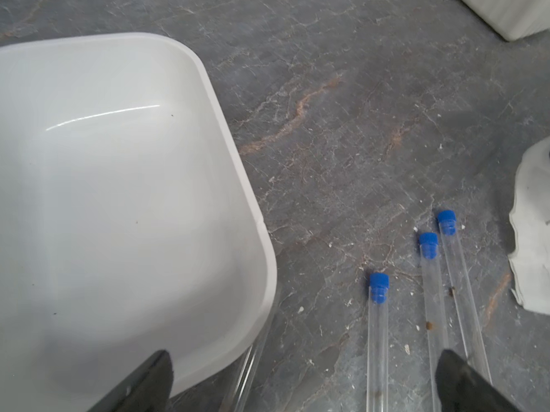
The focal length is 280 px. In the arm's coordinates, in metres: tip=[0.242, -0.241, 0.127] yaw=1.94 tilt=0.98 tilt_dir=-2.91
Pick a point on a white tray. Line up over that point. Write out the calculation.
White tray: at (70, 44)
Spot straight below the gripper: (269, 369)
Gap right in the picture: about -0.162 m
Gap up in the picture: about 0.197 m
Picture right, in the arm's axes = (cos(yaw), sin(yaw)) = (cos(1.94), sin(1.94)) = (-0.361, 0.933)
Picture up, in the arm's axes = (-sin(yaw), cos(yaw)) = (-0.933, -0.361)
Move = gap right * picture right + gap up * picture up = -0.162 * (-0.361, 0.933) + 0.197 * (-0.933, -0.361) = (-0.125, -0.222) m
New position = tip + move = (0.242, -0.241) + (-0.125, -0.222) = (0.117, -0.463) m
Distance to move = sqrt((-0.125)^2 + (-0.222)^2) = 0.255 m
Lined up before the move (within 0.02 m)? 0.255 >= 0.02, so no
